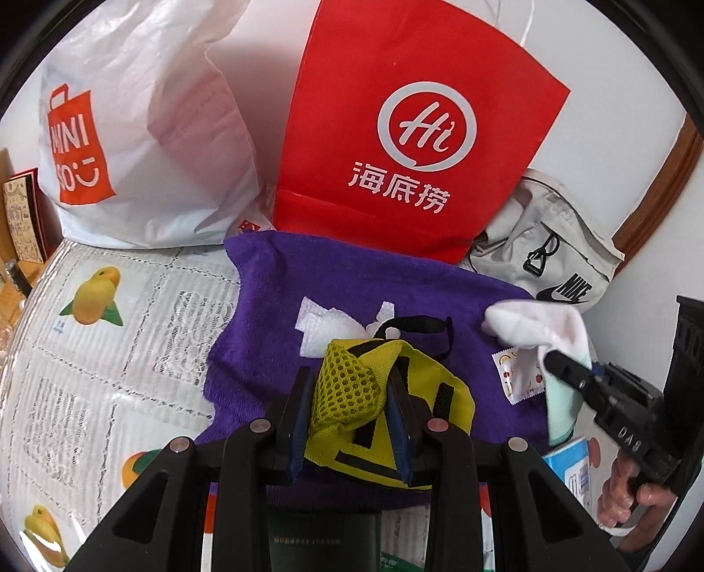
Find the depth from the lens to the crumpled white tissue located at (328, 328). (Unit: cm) 20.4 cm
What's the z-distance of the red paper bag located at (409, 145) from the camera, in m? 0.196 m
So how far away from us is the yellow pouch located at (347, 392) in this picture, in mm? 99 mm
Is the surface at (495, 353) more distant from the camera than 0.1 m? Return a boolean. True
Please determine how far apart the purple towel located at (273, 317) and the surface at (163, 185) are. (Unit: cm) 13.3 cm
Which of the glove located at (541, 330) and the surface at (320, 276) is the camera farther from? The surface at (320, 276)
